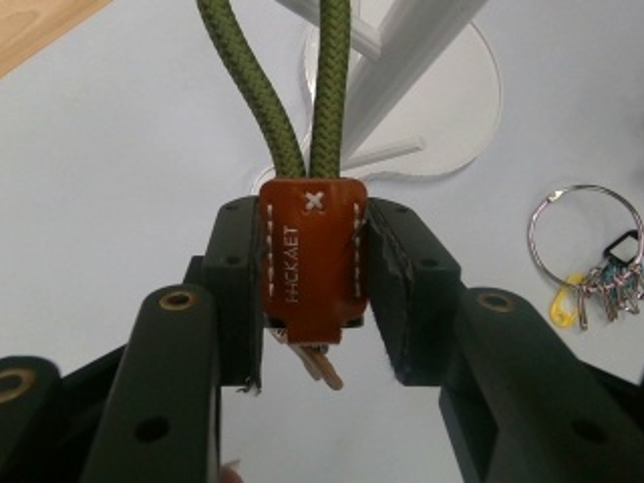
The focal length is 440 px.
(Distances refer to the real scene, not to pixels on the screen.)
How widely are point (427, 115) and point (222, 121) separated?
159 millimetres

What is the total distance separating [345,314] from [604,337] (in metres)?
0.357

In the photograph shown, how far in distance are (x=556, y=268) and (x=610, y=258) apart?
0.049 metres

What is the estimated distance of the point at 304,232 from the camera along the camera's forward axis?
96 millimetres

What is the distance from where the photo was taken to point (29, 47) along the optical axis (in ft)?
0.992

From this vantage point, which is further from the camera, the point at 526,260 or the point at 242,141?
the point at 526,260

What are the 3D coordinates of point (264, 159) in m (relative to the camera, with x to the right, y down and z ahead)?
(-0.042, -0.060, 0.316)

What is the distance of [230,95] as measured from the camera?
31.7cm

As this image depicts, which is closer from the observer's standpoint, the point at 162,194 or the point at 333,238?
the point at 333,238

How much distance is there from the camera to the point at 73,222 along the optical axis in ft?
0.888

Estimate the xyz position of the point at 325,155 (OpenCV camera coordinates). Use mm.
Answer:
(0, -20, 101)

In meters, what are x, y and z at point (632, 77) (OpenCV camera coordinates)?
(0.292, -0.155, 0.435)

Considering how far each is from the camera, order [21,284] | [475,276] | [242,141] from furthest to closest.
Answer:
[475,276] → [242,141] → [21,284]

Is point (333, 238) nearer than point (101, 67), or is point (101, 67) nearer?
point (333, 238)

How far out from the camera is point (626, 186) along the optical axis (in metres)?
0.407

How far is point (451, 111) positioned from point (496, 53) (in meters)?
0.090

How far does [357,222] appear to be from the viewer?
98mm

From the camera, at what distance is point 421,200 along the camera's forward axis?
0.347 metres

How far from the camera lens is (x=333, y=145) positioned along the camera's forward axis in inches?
3.99

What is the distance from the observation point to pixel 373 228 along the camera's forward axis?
9.7cm

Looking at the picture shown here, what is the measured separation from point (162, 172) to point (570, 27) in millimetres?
398

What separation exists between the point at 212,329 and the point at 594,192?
0.418 metres

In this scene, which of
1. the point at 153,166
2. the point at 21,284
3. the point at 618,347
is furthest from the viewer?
the point at 618,347
